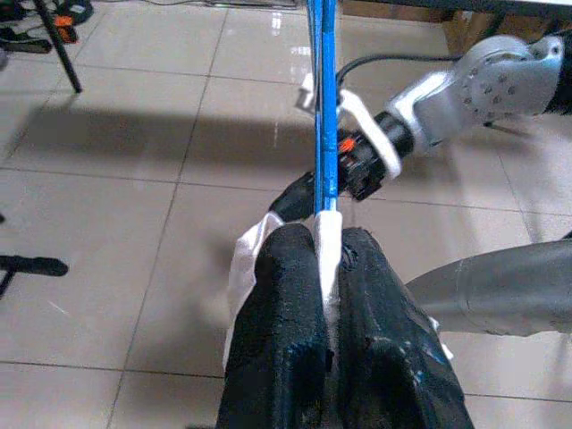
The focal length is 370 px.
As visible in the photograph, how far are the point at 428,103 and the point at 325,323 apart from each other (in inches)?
10.75

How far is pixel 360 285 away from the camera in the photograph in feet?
0.228

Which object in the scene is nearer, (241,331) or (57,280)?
(241,331)

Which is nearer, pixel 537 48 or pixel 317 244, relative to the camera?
pixel 317 244

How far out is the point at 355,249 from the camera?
0.080 meters

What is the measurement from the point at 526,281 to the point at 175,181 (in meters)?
0.990

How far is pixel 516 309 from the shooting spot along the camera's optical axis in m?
0.415

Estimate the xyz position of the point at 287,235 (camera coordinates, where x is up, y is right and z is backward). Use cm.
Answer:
(-0.4, -0.1, -8.0)

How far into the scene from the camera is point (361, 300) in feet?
0.217

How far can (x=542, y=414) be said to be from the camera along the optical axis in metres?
0.875

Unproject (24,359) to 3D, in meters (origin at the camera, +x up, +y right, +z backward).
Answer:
(-0.333, -0.620, -0.843)

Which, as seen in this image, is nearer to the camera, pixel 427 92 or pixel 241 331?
pixel 241 331

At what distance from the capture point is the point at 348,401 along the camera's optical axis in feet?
0.209

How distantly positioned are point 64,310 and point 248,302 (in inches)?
40.57

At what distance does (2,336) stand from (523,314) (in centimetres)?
107.0

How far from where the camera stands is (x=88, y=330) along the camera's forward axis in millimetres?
888

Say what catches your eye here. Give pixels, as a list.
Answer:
- blue bar (324, 98)

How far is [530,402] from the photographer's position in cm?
88.6
